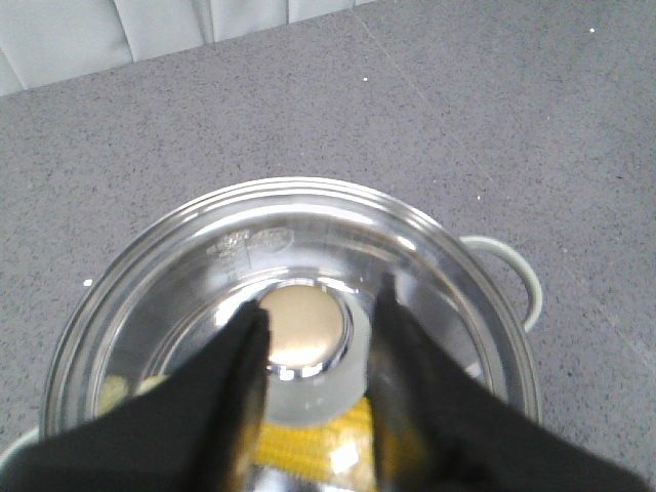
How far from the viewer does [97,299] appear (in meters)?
0.27

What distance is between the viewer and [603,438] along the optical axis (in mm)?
376

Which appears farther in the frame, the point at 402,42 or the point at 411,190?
the point at 402,42

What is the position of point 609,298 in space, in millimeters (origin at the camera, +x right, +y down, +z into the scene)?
(245, 66, 443)

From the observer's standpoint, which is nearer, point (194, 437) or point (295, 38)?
point (194, 437)

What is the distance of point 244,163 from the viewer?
1.687ft

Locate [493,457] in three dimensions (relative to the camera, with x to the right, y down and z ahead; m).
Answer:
(0.021, 0.030, 0.065)

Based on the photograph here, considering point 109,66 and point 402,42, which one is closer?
point 109,66

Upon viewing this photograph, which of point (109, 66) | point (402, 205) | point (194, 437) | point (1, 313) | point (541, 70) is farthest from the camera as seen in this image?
point (541, 70)

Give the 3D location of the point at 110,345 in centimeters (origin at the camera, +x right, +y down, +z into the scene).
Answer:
(-11.7, 6.5, 27.0)

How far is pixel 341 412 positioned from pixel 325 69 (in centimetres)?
46.6

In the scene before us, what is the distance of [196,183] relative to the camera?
49.5 cm

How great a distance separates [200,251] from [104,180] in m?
0.24

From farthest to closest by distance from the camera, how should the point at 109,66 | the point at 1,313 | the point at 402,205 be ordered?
the point at 109,66
the point at 1,313
the point at 402,205

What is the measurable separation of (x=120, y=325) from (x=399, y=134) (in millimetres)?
365

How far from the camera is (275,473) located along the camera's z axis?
276 millimetres

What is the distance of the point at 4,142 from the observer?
0.51m

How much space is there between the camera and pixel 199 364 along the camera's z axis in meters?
0.09

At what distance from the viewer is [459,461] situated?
67mm

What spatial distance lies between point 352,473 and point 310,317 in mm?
113

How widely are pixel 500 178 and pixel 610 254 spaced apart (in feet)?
0.40

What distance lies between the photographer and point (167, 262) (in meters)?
0.29

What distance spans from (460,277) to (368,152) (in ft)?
0.84
